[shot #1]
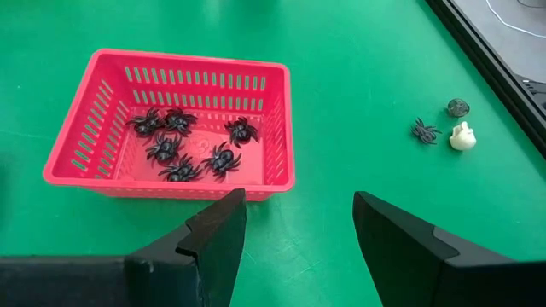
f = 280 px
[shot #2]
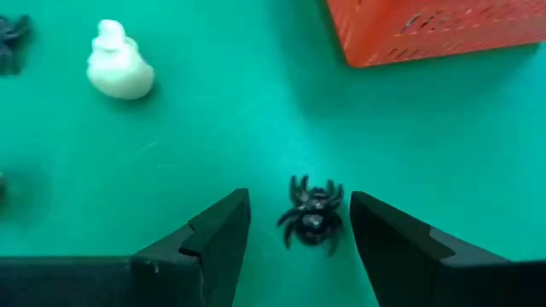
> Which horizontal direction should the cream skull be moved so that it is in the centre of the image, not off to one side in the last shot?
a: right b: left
a: right
